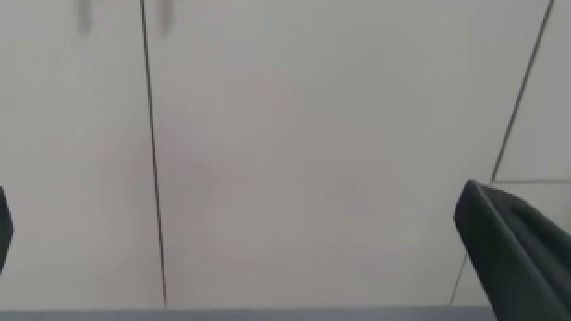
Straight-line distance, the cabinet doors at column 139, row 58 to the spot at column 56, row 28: 89 mm.
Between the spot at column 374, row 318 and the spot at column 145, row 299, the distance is 371 mm.
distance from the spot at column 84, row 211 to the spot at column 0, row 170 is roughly 112 mm
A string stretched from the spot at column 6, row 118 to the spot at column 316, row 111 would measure 349 mm.
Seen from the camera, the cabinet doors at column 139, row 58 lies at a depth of 637 mm.
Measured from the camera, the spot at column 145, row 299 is 839 mm away.
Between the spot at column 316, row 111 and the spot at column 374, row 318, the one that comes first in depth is the spot at column 316, row 111.
